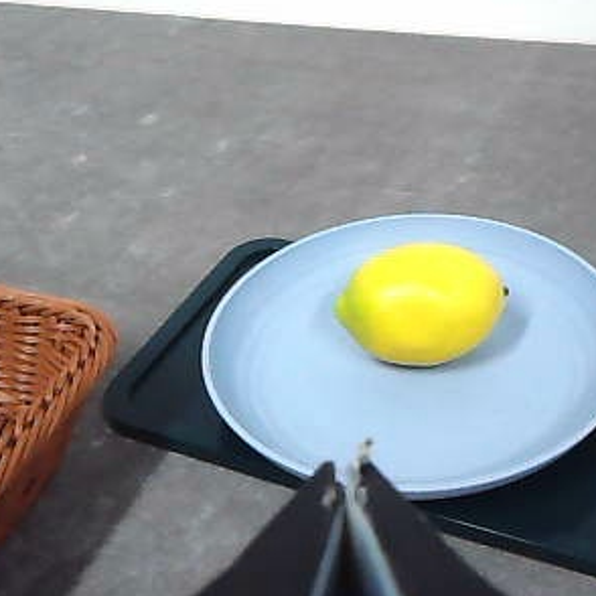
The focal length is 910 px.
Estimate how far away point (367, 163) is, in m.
0.62
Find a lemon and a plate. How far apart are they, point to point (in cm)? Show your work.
Lemon: pixel (422, 303), depth ≈ 40.5 cm
Plate: pixel (467, 424), depth ≈ 40.5 cm
Offset in the image plane ≈ 5.7 cm
Depth offset = 40.5 - 40.5 = 0.0 cm
Total distance = √(offset in the image plane² + depth offset²) = √(5.7² + 0.0²) = 5.7 cm
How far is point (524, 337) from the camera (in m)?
0.45
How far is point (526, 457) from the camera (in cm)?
37.9
